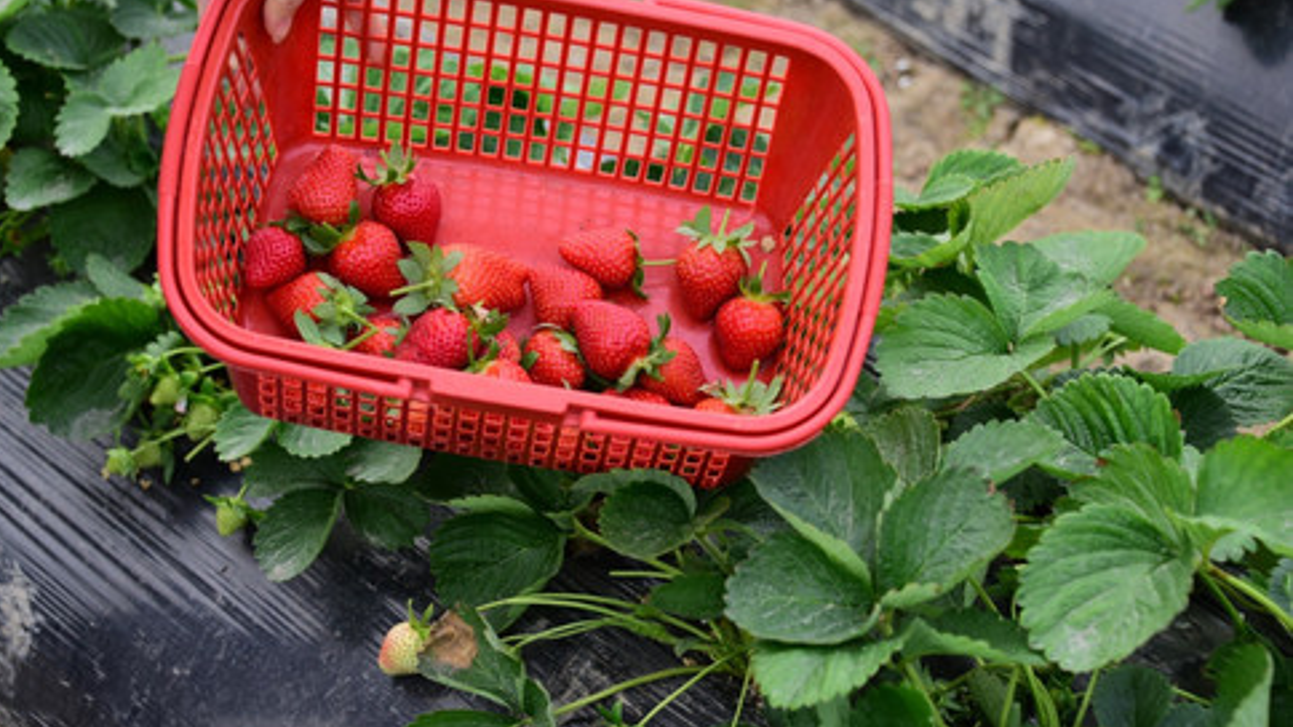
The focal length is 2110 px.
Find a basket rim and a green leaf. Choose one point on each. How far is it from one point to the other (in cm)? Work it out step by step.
Basket rim: at (532, 396), depth ≈ 80.0 cm
Green leaf: at (1104, 584), depth ≈ 77.6 cm
Gap across the image ≈ 22.2 cm
Depth gap = 80.0 - 77.6 = 2.4 cm
Total distance = √(gap across the image² + depth gap²) = √(22.2² + 2.4²) = 22.3 cm
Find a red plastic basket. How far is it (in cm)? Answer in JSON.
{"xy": [532, 180], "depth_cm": 100.3}
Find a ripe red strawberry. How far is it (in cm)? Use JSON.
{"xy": [711, 263], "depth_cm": 93.1}
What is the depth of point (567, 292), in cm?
93.1
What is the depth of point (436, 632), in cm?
87.5
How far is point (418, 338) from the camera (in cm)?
88.5
